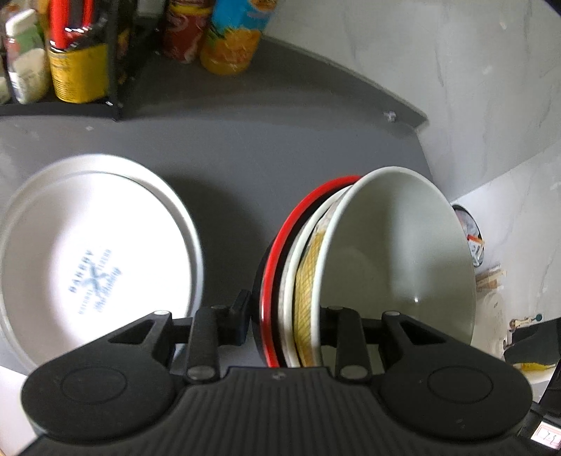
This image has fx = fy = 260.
Prompt: Camera-to-point at (63, 288) range? Reply in plain English.
Response: Close to 16.8 cm.

Prompt: Camera-to-point at (340, 37) range? Reply in plain English.
Response: Close to 36.3 cm.

Prompt: Camera-to-point at (188, 194) range? Reply in plain English.
Response: Close to 27.0 cm.

Prompt: Camera-to-point at (316, 181) range? Reply in plain English.
Response: Close to 35.1 cm.

Prompt: Camera-to-point at (459, 161) range? Reply in plain English.
Response: Close to 69.9 cm.

Prompt: Camera-to-point at (61, 179) range? Reply in plain English.
Response: Close to 17.5 cm.

Prompt: 40 cm — is the point at (351, 230) closer than that to the camera?
Response: yes

